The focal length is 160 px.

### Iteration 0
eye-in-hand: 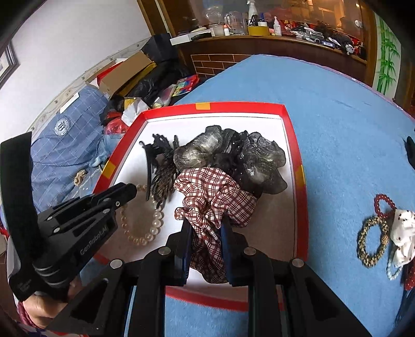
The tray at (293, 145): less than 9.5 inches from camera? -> Yes

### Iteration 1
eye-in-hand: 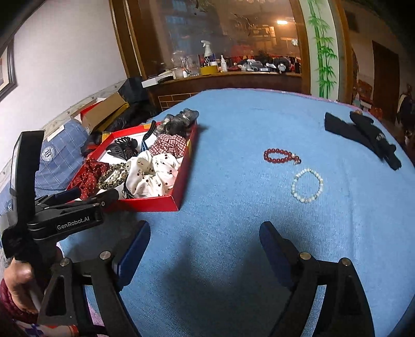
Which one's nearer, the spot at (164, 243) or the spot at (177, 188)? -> spot at (164, 243)
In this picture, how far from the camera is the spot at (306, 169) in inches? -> 8.3
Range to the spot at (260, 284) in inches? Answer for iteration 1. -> 4.6
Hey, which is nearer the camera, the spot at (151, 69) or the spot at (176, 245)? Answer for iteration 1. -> spot at (176, 245)
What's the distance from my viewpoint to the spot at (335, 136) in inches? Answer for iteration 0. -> 7.3
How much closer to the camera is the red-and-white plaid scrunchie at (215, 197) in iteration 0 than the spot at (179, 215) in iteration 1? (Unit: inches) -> 3.3
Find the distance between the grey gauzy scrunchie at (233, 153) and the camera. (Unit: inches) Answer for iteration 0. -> 5.1
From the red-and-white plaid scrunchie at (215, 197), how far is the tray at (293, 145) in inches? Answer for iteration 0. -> 5.1
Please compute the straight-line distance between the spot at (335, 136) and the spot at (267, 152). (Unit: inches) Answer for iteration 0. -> 6.8
